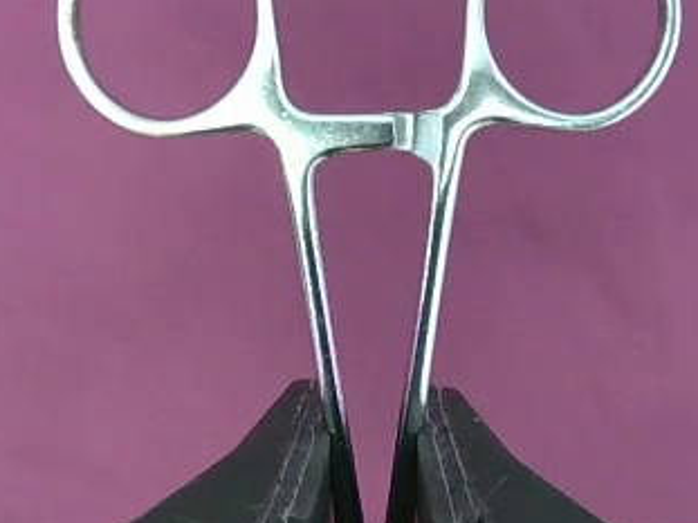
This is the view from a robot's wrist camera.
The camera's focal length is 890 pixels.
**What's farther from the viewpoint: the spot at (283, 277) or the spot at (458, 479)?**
The spot at (283, 277).

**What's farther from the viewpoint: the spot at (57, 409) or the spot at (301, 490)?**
The spot at (57, 409).

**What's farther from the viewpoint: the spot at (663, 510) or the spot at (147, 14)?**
The spot at (663, 510).

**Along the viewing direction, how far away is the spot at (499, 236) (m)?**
0.288 m.

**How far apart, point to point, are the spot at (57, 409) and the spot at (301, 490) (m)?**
0.193 m.

